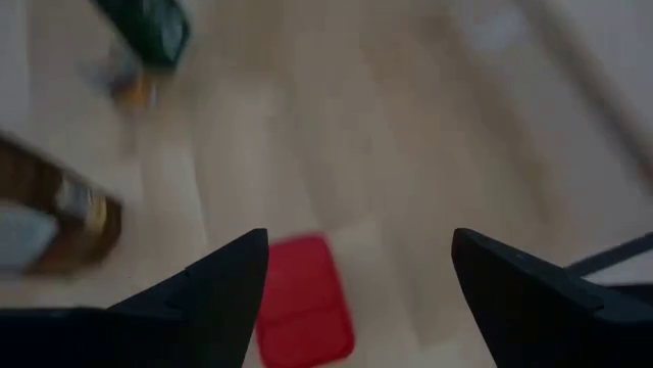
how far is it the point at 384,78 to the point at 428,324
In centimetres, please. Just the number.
21.3
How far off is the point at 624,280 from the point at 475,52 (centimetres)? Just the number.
23.0
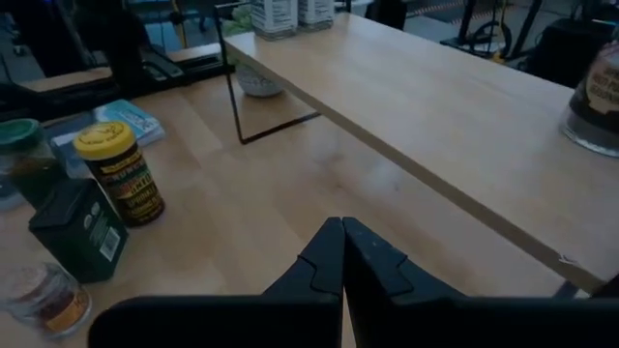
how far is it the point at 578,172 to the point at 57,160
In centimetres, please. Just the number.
44.2
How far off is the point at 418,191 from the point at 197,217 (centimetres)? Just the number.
26.5
